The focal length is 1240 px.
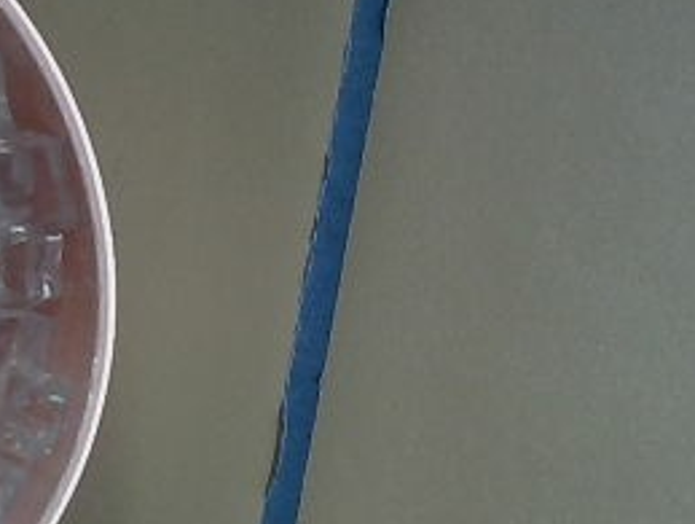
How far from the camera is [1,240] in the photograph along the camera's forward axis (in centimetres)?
28.9

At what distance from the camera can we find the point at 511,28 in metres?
0.355

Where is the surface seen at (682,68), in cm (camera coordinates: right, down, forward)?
(9.4, -5.4, 35.7)

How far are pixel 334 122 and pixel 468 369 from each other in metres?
0.080

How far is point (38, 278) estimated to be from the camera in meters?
0.288

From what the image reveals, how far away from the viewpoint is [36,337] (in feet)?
0.967

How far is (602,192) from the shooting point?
1.172ft

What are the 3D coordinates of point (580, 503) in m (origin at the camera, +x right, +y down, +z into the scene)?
(0.067, 0.070, 0.361)

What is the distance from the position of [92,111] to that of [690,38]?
0.557ft

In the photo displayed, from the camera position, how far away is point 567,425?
360 mm

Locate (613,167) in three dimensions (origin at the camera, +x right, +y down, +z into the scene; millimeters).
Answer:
(75, -26, 357)

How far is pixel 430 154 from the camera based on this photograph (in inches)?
13.99

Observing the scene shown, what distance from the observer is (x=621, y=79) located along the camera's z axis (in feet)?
1.168

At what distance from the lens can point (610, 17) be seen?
0.355 m

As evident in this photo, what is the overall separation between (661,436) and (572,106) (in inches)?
3.86

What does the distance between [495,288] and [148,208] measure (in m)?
0.102

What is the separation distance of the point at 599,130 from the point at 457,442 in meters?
0.097

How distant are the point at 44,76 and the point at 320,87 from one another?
0.110 meters
